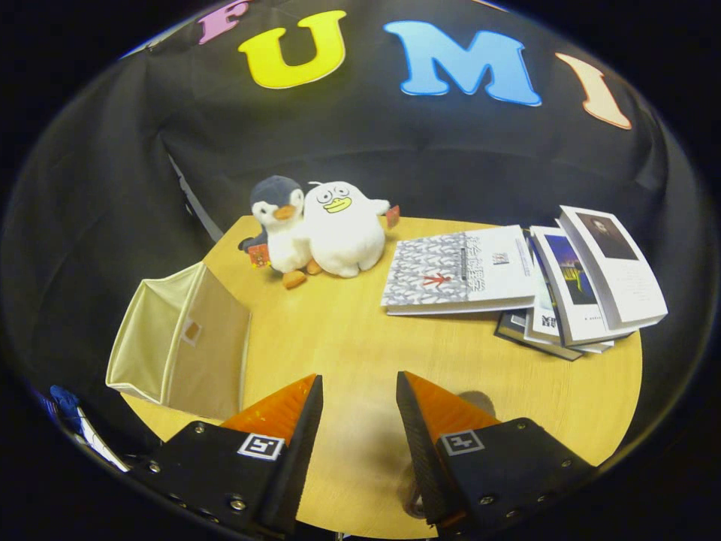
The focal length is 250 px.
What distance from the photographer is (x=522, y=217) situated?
566 millimetres

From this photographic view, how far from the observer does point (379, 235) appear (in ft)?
1.520

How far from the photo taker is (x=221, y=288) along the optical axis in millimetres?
390

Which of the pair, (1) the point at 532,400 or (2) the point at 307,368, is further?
(2) the point at 307,368

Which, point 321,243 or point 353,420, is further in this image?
point 321,243

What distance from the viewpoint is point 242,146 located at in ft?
2.109

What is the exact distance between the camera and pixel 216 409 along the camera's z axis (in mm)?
272

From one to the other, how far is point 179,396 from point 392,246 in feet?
1.643

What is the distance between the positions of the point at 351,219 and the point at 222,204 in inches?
28.86

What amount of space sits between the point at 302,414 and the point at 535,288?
0.326 metres

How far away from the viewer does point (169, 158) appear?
70.2 centimetres

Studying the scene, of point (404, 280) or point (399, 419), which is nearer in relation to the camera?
point (399, 419)

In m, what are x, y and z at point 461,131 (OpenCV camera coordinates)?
(0.240, -0.384, 0.463)

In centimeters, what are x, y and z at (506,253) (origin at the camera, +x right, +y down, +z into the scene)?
(23.3, -3.3, 34.5)

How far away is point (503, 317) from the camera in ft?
1.069

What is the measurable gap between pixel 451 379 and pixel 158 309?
0.560 metres

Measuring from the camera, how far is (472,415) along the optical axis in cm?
8.4

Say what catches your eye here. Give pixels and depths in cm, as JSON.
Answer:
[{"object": "grey-covered book", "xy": [460, 270], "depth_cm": 36.7}, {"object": "grey penguin", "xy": [280, 225], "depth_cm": 43.1}, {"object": "white duck", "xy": [343, 229], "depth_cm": 42.2}, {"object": "cream fabric storage box", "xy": [182, 342], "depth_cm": 25.5}]
